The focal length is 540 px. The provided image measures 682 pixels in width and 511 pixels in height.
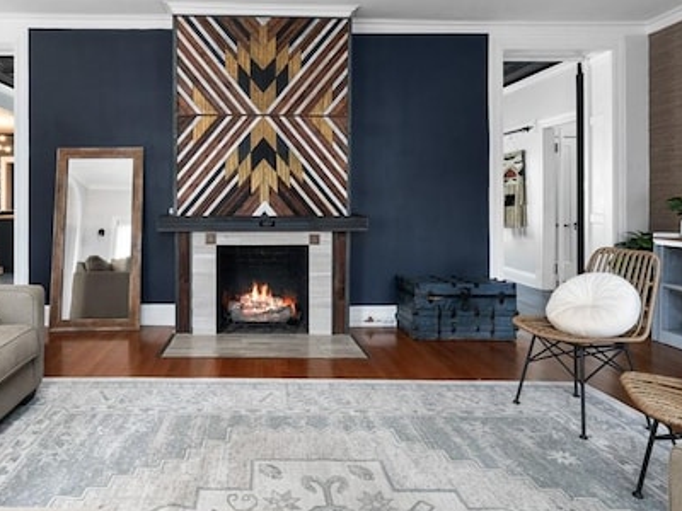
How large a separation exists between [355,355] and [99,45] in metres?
3.46

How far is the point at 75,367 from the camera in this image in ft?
11.5

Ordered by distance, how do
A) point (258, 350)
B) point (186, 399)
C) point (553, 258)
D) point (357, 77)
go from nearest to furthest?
point (186, 399) < point (258, 350) < point (357, 77) < point (553, 258)

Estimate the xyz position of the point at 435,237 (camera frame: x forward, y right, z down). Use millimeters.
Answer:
(5174, 841, -174)

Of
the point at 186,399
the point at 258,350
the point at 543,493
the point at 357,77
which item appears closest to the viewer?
the point at 543,493

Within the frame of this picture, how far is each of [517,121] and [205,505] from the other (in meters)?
7.08

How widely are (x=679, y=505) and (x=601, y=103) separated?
4.93m

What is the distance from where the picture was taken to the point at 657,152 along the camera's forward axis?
5.26 meters

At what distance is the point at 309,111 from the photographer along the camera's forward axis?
4.65 meters

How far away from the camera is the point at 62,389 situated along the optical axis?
121 inches

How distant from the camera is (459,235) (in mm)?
5205

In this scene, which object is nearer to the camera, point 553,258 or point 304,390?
point 304,390

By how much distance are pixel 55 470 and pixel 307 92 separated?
11.5ft

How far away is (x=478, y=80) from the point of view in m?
5.13

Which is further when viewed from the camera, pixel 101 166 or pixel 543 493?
pixel 101 166

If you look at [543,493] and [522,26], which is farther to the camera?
[522,26]

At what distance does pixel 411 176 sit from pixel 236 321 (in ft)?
6.80

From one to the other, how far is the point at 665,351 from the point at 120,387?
4044mm

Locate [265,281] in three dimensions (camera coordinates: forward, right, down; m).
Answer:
(4.90, -0.70, 0.24)

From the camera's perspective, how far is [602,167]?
5.54 m

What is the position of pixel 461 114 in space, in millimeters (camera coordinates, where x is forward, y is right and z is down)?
(5129, 1076, -1298)

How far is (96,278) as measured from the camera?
181 inches

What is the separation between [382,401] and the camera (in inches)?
125
